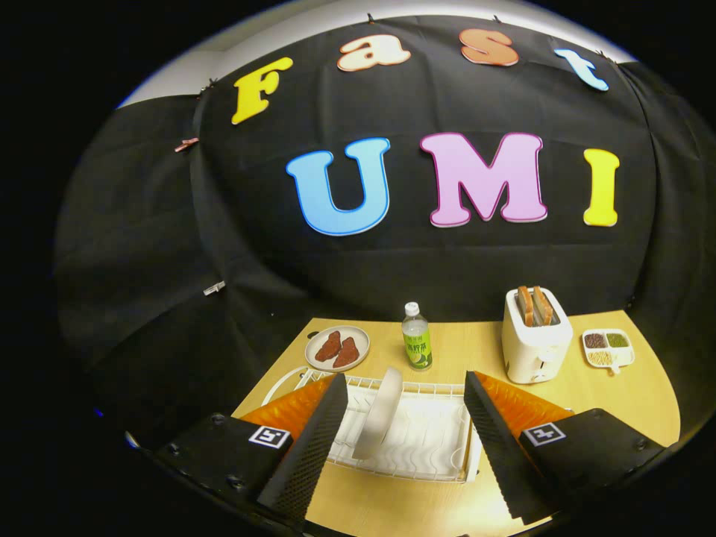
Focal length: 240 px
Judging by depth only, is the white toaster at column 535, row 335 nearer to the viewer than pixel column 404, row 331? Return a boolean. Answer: true
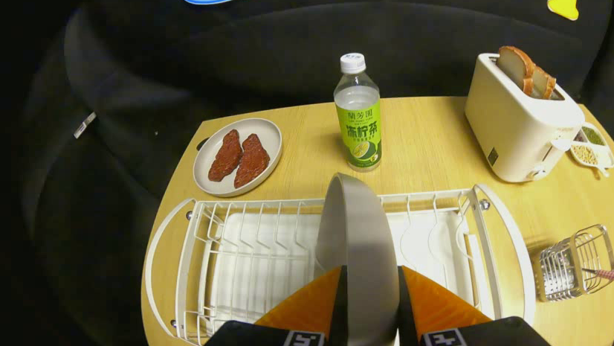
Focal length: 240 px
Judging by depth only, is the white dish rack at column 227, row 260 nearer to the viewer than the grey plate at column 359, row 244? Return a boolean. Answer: false
